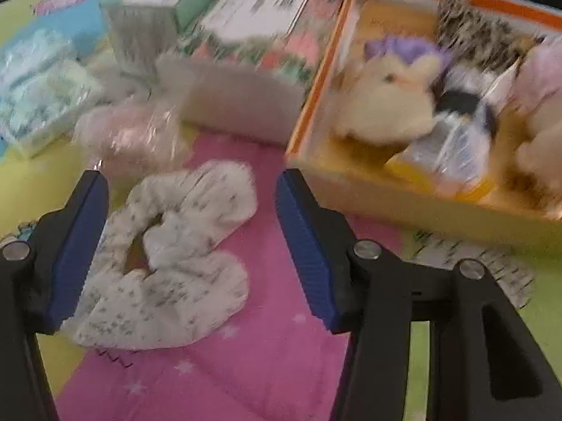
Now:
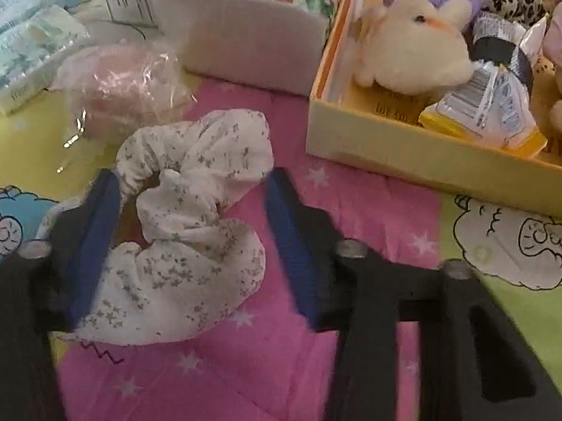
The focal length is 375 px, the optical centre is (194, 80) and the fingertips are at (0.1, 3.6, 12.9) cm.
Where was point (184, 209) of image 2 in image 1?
[182, 243]
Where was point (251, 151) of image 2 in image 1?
[238, 196]
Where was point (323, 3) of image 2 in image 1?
[302, 70]
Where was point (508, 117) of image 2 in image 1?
[465, 164]
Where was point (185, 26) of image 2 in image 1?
[184, 86]
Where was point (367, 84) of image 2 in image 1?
[342, 137]
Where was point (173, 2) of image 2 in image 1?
[173, 68]
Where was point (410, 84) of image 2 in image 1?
[379, 137]
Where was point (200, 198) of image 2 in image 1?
[194, 235]
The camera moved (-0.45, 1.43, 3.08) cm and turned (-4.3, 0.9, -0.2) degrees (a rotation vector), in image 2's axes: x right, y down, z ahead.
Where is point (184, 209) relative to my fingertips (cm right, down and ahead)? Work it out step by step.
In image 1: (182, 243)
Lens distortion: small
Without the rotation = (182, 243) rotated by (4.3, -0.9, 0.2) degrees = (176, 211)
Shift in x = 176 − 184 = -8 px, too small to triangulate
Depth by eye ≈ 12.1 cm
Right of the camera = (x − centre x) × depth / focal length = (184 − 194) × 12.1 / 375 = -0.3 cm
Down from the camera = (y − centre y) × depth / focal length = (209 − 80) × 12.1 / 375 = 4.2 cm
From the fingertips = (right, down, depth) − fingertips = (-0.3, 4.2, 12.1) − (0.1, 3.6, 12.9) = (-0.4, 0.6, -0.8) cm
Between the fingers? yes
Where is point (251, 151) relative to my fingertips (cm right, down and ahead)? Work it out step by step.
In image 1: (238, 196)
Lens distortion: small
Without the rotation = (238, 196) rotated by (4.3, -0.9, 0.2) degrees = (231, 166)
Shift in x = 231 − 251 = -20 px
Pixels from centre = 231 − 194 = 37 px
Depth = (focal length × move right − pixels from centre × move ahead) / shift = (375 × (-0.45) − 37 × 3.08) / (-20) = (-168.75 − 113.96) / (-20) = -282.71 / (-20) = 14.1 cm
Right of the camera = (x − centre x) × depth / focal length = (251 − 194) × 14.1 / 375 = 2.1 cm
Down from the camera = (y − centre y) × depth / focal length = (151 − 80) × 14.1 / 375 = 2.7 cm
From the fingertips = (right, down, depth) − fingertips = (2.1, 2.7, 14.1) − (0.1, 3.6, 12.9) = (2.0, -0.9, 1.2) cm
Between the fingers? maybe
